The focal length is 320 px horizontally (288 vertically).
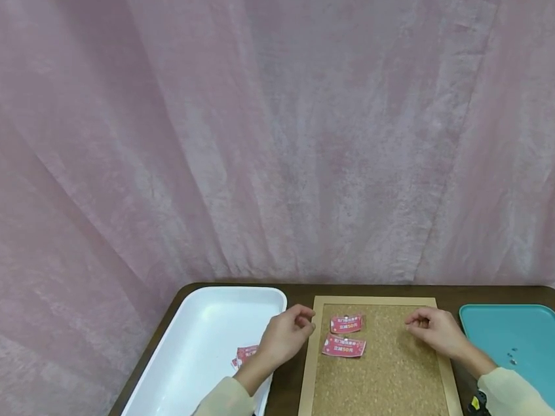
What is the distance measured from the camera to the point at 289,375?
65.1cm

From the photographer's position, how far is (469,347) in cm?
49.9

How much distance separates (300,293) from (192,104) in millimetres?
611

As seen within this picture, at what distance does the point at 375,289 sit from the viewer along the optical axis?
85.1cm

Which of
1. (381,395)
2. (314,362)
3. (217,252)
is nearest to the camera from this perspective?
(381,395)

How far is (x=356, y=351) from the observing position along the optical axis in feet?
2.134

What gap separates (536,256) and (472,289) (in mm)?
195

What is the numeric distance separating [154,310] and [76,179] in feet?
1.337

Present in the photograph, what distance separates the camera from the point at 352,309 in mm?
750

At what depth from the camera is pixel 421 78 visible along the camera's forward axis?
43.9 centimetres

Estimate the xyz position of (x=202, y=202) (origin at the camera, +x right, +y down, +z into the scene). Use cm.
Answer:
(-15.4, -1.2, 71.2)

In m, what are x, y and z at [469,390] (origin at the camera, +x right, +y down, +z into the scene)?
(0.365, 0.389, 0.540)

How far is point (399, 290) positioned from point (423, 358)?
23.1cm

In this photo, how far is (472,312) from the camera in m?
0.671

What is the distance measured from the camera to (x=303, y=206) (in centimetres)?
66.5

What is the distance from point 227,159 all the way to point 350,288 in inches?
20.54

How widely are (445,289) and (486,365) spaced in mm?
342

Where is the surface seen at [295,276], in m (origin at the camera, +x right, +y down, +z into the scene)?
(0.050, 0.206, 0.854)

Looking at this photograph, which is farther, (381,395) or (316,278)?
(316,278)

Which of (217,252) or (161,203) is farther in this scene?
(217,252)

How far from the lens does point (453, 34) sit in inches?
15.55

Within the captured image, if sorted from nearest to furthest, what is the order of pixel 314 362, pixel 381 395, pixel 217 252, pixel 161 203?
1. pixel 381 395
2. pixel 314 362
3. pixel 161 203
4. pixel 217 252

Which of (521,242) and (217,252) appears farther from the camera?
(217,252)
